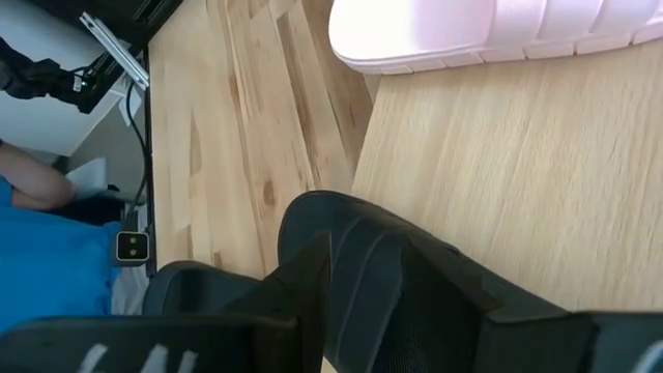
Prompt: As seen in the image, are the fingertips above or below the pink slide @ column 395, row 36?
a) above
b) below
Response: b)

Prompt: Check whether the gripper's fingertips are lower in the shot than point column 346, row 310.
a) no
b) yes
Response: a)

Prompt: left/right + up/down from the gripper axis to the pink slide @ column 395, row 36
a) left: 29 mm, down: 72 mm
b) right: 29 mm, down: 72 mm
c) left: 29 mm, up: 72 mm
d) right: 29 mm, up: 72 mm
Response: d)

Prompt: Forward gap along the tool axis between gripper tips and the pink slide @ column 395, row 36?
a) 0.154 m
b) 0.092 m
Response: a)

